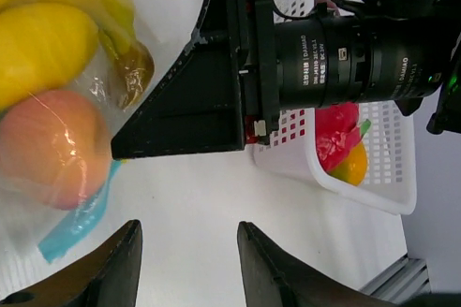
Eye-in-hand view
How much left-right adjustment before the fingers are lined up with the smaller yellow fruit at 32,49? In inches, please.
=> 3.8 to the left
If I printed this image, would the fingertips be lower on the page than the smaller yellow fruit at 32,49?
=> Yes.
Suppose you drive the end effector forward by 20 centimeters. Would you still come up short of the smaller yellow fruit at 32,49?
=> No.
